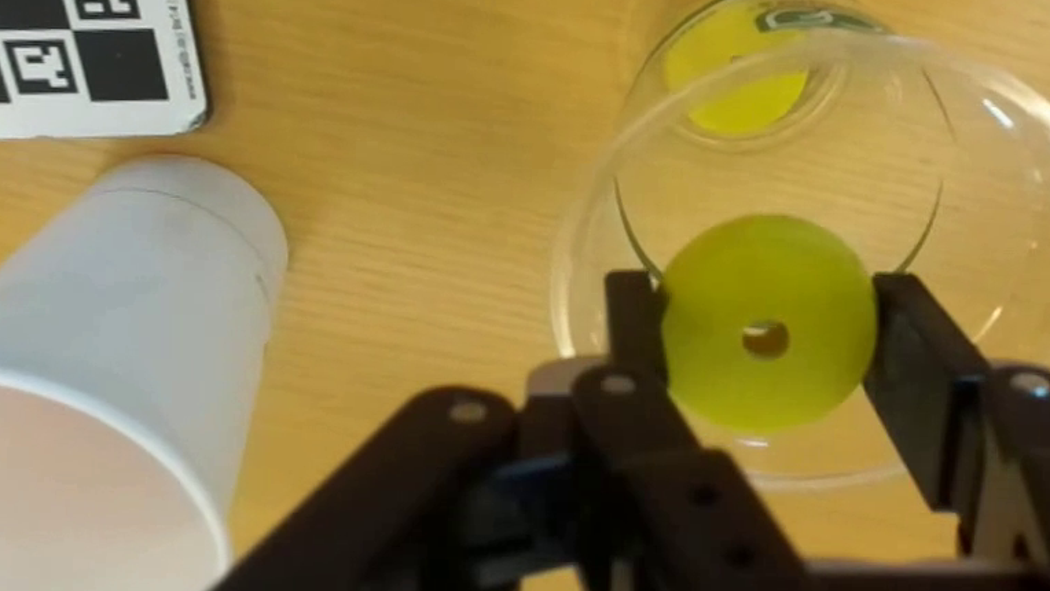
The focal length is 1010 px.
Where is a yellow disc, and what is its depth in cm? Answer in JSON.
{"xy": [766, 292], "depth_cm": 16.0}
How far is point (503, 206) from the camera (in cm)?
29.3
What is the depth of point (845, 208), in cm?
29.3
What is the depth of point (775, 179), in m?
0.288
